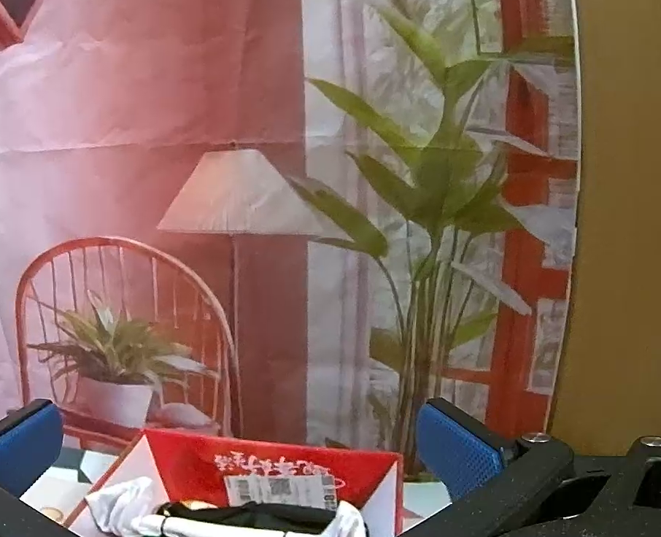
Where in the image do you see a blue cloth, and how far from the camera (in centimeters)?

I don't see a blue cloth.

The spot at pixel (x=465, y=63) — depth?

The spot at pixel (x=465, y=63) has a depth from the camera of 71.5 centimetres.

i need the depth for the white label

The range from the camera to the white label is 61.4 centimetres.

